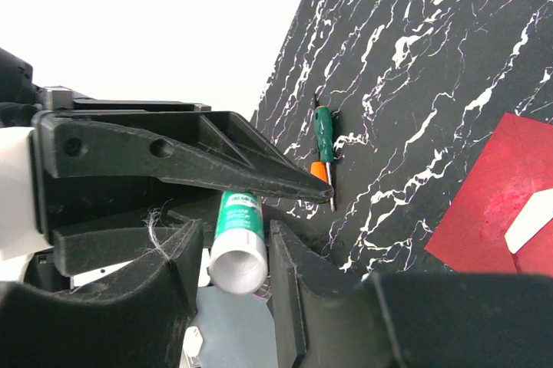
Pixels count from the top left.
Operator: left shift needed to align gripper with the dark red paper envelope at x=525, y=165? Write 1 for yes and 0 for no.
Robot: 0
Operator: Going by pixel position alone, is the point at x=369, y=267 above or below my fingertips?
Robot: below
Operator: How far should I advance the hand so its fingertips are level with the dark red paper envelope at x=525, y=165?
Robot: 12.7 cm
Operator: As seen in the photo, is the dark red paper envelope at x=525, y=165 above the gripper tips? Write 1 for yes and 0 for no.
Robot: 1
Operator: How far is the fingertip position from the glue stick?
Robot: 1.9 cm
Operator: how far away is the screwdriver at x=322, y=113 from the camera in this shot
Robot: 50.7 cm
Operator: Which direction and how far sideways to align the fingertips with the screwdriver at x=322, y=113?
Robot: right 12.0 cm
